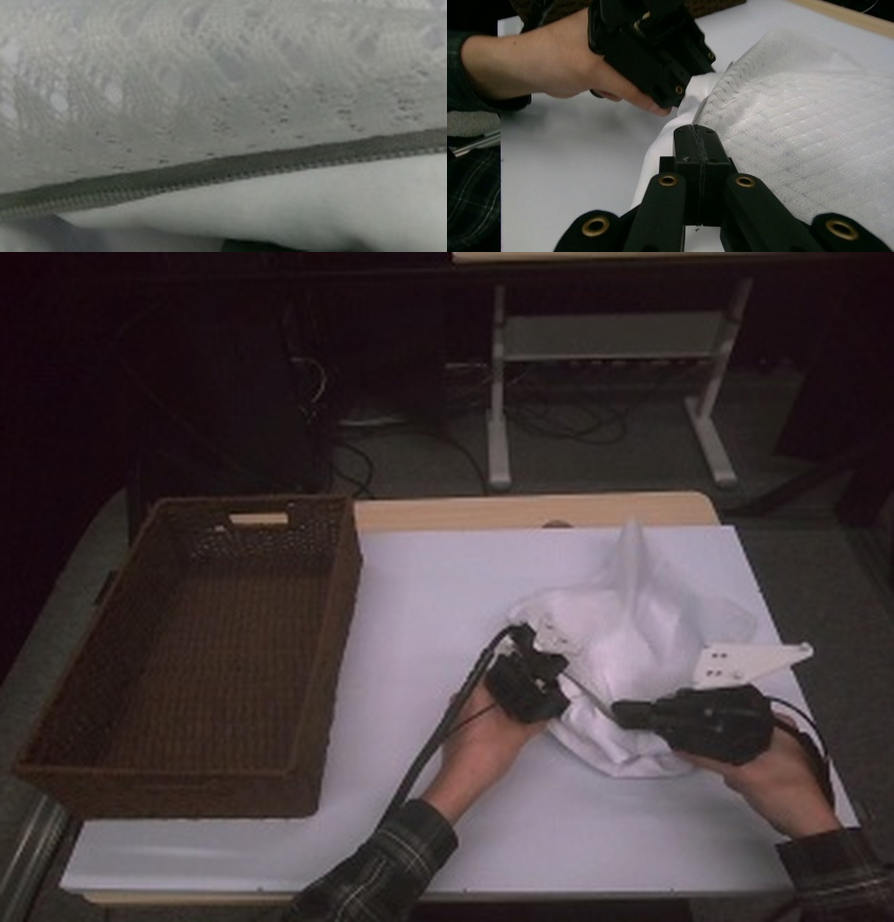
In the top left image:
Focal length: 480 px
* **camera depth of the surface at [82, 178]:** 9.8 cm.
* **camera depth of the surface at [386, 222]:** 6.6 cm.
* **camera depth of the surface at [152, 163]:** 9.6 cm.
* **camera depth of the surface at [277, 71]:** 9.4 cm.
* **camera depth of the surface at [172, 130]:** 9.5 cm.
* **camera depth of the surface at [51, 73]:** 9.8 cm.
